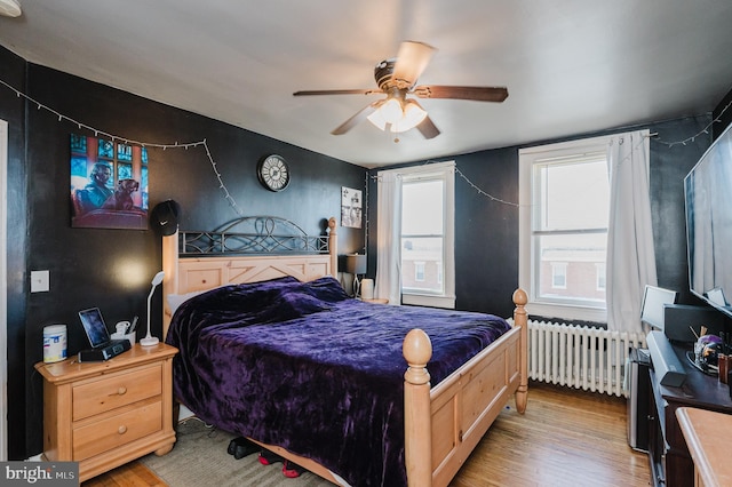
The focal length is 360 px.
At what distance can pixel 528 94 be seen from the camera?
103 inches

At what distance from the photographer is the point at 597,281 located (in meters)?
3.52

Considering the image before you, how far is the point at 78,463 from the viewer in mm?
2004

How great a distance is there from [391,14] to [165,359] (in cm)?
252

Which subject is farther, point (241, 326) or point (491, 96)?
point (241, 326)

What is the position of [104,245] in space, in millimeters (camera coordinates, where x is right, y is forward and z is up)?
(-1855, 2535, -12)

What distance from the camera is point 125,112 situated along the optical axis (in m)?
2.66

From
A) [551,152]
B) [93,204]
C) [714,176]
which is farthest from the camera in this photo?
[551,152]

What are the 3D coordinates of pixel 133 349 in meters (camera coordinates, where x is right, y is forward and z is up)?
(-1.59, 2.45, -0.72)

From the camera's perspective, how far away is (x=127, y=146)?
2660 mm

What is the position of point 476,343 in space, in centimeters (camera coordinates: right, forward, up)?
(71, 229, -64)

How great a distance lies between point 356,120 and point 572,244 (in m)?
2.71

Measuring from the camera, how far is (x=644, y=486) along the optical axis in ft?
6.82

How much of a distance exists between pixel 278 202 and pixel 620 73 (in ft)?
10.1

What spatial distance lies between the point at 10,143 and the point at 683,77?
420 centimetres

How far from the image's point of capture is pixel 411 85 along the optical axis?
1.90 m

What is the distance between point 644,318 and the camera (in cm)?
291

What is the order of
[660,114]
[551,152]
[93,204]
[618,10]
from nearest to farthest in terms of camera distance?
[618,10] < [93,204] < [660,114] < [551,152]

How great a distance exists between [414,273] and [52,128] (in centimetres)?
380

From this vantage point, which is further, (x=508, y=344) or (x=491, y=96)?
(x=508, y=344)

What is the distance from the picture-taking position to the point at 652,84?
246 centimetres

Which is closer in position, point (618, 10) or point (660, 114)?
point (618, 10)

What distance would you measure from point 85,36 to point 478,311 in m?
4.06
